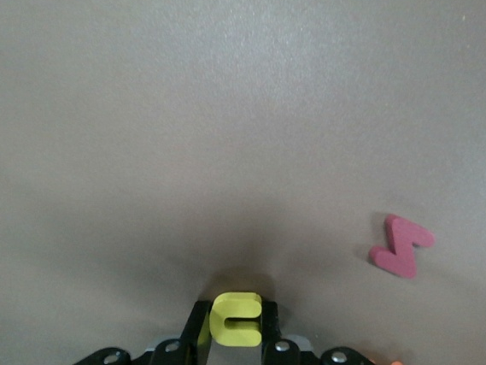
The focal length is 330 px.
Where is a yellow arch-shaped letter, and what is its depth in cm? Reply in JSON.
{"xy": [237, 317], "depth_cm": 15.1}
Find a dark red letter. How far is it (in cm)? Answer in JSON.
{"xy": [402, 246], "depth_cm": 14.6}
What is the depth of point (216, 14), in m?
0.134
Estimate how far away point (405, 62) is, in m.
0.140
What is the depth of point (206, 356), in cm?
14.7
